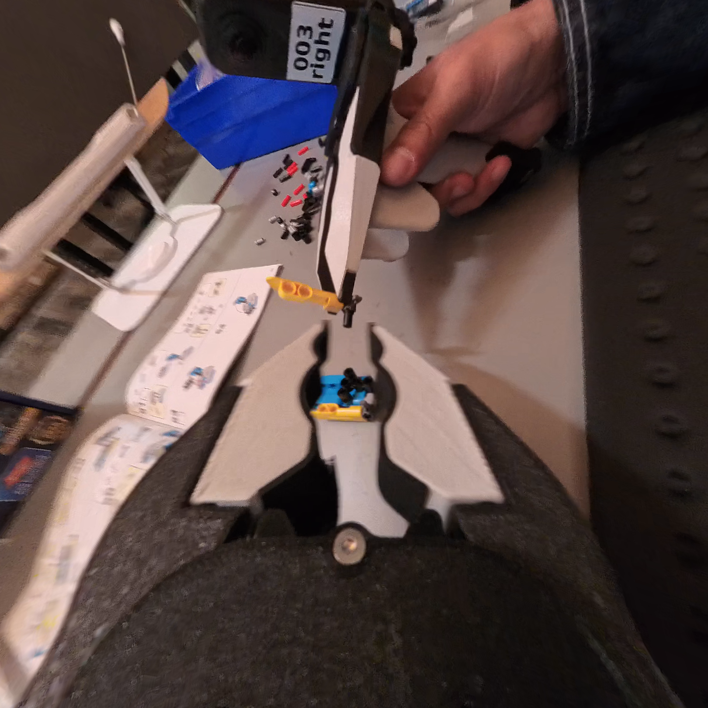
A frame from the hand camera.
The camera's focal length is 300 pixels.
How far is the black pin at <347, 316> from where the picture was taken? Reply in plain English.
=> The black pin at <347, 316> has a depth from the camera of 15.2 cm.
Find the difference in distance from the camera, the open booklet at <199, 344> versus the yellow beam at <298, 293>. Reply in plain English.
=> The distance from the camera to the open booklet at <199, 344> exceeds that to the yellow beam at <298, 293> by 16.0 cm.
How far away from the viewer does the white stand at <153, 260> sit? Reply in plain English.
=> Judging by eye, the white stand at <153, 260> is 43.9 cm from the camera.
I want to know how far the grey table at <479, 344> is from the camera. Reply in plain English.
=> Looking through the camera, the grey table at <479, 344> is about 18.8 cm away.
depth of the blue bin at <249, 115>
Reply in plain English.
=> The distance between the lens and the blue bin at <249, 115> is 40.5 cm.
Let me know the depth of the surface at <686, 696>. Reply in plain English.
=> From the viewpoint of this photo, the surface at <686, 696> is 9.1 cm away.
